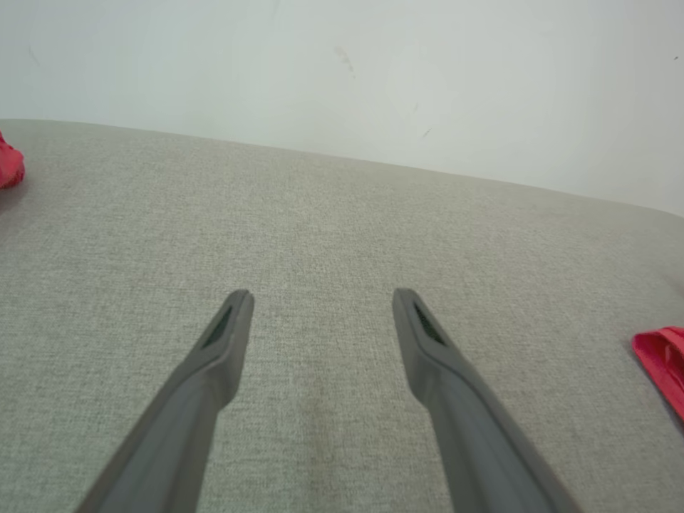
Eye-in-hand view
### In this image, which is closer: pixel 577,404 or pixel 320,468? Reply in plain English.
Pixel 320,468 sits closer.

### How far does pixel 422,344 lie from the point of view of this shot? Reply in plain English.
Somewhere near 8.5cm.

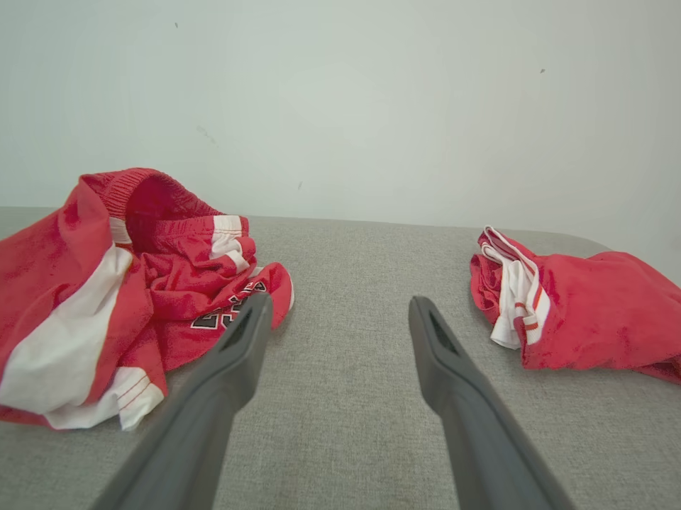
### In this image, which is closer: pixel 222,361 or pixel 595,435? Reply in plain English.
Pixel 222,361 sits closer.

### How far does pixel 413,190 lie from the point of view of this shot? Reply in plain English.
Somewhere near 63.8cm.

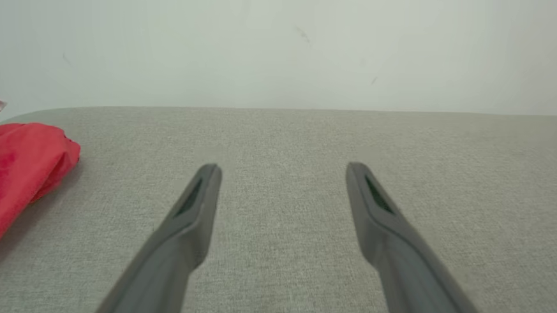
### In this image, which is closer: pixel 66,199 or pixel 73,134? Reply in plain English.
Pixel 66,199 sits closer.

### How far does pixel 429,194 lie from the point of view of this shot? Reply in plain English.
Somewhere near 29.7cm.

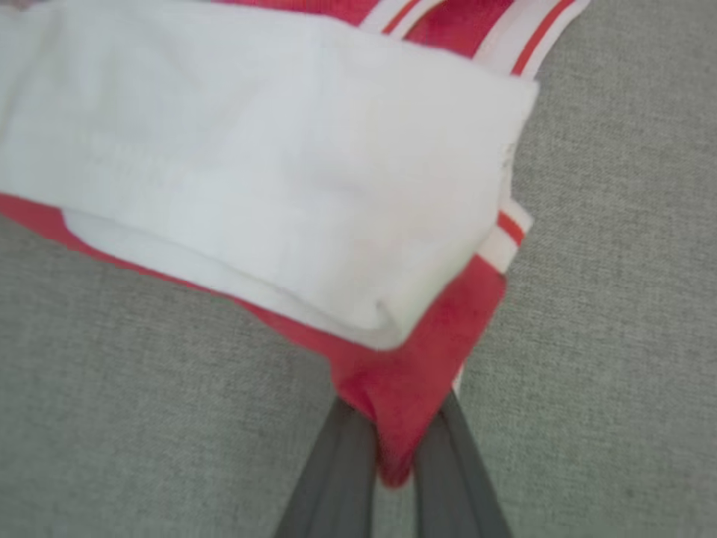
### How far does pixel 605,291 lie from the point of view of this shot? Reply in plain English.
Somewhere near 10.6cm.

